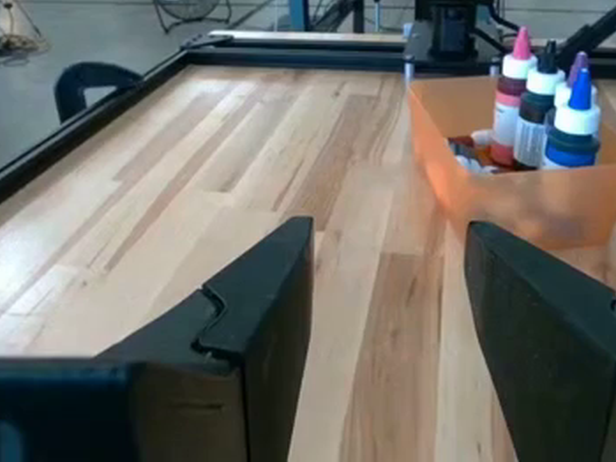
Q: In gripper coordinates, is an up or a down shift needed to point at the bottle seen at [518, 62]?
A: The gripper should go down.
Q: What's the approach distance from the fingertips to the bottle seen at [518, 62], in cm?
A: Approx. 38.0 centimeters.
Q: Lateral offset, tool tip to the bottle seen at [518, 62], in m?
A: Something like 0.131 meters to the right.
